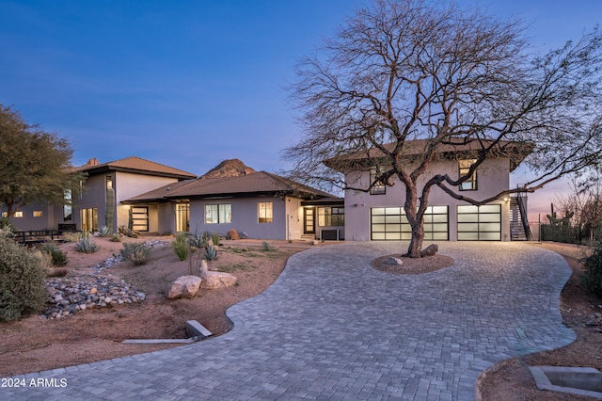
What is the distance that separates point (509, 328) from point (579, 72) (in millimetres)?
8078

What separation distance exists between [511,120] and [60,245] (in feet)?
64.2

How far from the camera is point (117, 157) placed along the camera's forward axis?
120 ft

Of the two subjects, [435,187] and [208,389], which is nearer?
[208,389]

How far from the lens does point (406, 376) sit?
4.32m

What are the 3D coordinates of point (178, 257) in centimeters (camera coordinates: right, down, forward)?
(-445, 206, 1245)

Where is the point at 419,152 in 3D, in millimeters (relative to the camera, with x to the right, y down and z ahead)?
(5100, -2036, 14711)

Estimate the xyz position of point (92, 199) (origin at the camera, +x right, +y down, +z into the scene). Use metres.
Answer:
(-17.74, -0.12, 29.22)

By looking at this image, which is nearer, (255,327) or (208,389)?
(208,389)

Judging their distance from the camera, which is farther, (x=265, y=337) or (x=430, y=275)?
(x=430, y=275)

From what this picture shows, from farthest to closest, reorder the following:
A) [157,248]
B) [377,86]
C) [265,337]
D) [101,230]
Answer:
[101,230] > [157,248] > [377,86] > [265,337]

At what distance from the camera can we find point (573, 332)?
6.38m

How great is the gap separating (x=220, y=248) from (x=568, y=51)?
549 inches

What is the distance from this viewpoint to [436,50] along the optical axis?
38.7ft

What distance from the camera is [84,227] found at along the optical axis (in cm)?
2945

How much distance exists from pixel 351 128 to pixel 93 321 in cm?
1008

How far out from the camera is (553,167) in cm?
1117

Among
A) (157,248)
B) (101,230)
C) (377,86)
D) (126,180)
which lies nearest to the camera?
(377,86)

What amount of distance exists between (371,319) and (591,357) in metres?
3.53

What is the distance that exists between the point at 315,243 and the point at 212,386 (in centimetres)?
1633

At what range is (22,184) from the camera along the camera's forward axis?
70.0 ft

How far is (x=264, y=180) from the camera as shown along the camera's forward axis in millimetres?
25094

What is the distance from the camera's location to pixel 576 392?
4078 mm
